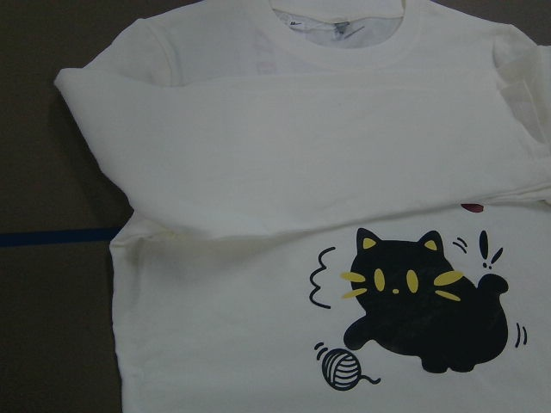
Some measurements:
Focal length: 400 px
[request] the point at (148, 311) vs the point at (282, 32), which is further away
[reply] the point at (282, 32)
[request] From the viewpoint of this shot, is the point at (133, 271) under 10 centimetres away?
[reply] no
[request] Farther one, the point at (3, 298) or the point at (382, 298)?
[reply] the point at (382, 298)
